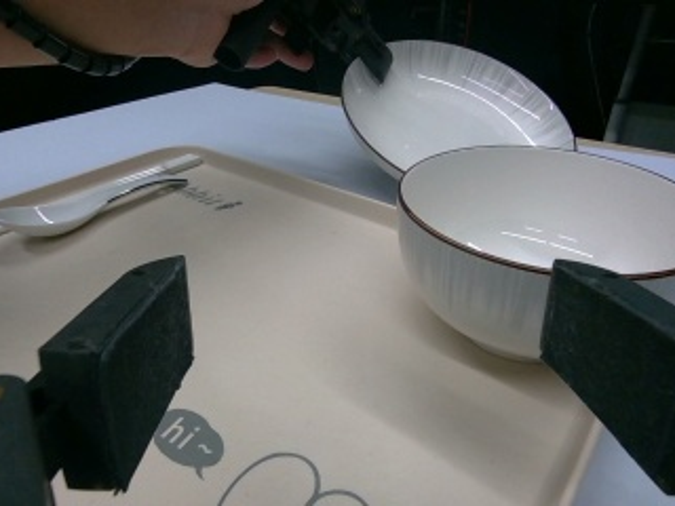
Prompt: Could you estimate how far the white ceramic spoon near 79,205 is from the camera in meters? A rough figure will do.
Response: 0.32 m

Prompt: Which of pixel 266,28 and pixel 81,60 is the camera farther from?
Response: Pixel 266,28

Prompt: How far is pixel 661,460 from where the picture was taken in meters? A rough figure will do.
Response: 0.07 m

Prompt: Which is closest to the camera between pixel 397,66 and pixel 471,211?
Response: Pixel 471,211

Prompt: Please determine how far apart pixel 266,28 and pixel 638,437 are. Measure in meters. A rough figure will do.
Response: 0.30 m

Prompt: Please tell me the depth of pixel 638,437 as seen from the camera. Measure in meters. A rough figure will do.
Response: 0.07 m

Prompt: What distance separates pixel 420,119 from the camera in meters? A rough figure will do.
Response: 0.37 m

